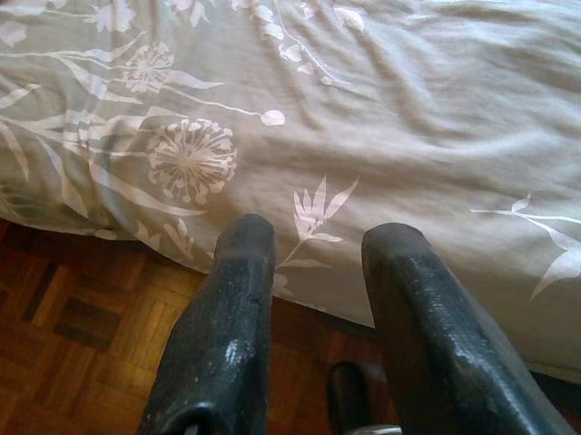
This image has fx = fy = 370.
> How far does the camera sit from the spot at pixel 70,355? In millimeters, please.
742 millimeters
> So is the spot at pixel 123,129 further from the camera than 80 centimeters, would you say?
no
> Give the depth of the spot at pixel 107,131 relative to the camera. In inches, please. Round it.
13 inches
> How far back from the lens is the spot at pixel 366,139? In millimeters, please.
312 millimeters
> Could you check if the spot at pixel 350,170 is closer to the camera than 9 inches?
no
